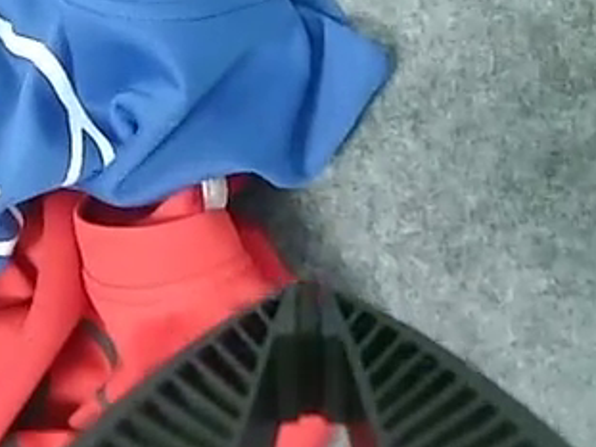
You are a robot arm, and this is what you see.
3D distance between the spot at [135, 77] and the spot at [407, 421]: 13.6 cm
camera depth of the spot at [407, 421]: 10.1 cm
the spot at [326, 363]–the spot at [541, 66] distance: 14.7 cm
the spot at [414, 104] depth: 24.7 cm
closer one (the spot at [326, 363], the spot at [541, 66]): the spot at [326, 363]
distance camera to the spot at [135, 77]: 21.2 cm
